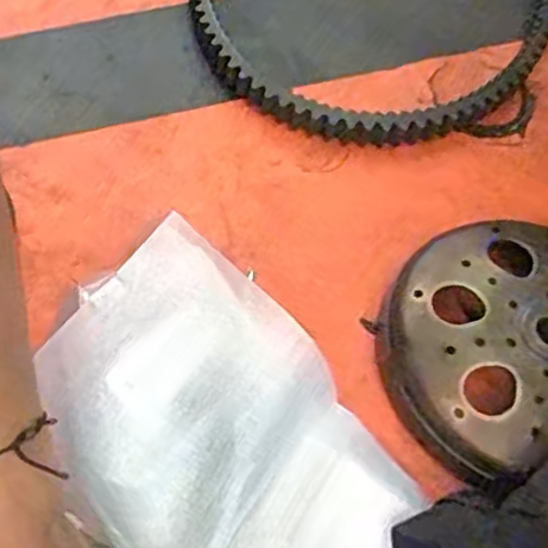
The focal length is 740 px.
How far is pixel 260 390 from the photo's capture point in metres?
0.404

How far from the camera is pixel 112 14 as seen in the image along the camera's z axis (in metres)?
0.576

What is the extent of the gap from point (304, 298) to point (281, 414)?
0.105m

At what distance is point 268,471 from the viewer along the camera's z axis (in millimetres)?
401

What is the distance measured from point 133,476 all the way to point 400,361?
0.162m

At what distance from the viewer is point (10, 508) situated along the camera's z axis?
313mm

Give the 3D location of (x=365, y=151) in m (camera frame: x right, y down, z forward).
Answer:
(0.063, -0.089, 0.546)

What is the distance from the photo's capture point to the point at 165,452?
1.308 ft

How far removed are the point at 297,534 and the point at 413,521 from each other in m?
0.059

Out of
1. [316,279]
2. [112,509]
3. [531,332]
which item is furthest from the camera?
[316,279]

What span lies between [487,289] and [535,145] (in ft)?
0.566

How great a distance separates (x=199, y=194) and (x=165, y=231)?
0.100 m

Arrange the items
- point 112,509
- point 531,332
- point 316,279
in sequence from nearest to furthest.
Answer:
1. point 112,509
2. point 531,332
3. point 316,279

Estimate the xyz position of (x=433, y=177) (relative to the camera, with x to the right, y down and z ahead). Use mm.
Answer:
(107, -68, 540)

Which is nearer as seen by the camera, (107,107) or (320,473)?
(320,473)

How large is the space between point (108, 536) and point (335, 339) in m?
0.182

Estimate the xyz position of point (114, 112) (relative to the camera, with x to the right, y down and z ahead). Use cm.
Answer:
(-11.8, -12.0, 53.7)

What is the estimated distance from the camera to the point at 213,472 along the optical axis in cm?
39.8

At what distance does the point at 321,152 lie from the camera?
0.539 meters

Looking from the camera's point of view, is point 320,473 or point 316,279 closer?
point 320,473

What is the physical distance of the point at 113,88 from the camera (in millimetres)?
550

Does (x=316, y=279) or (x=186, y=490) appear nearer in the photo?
(x=186, y=490)

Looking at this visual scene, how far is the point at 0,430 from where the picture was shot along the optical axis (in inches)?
12.02
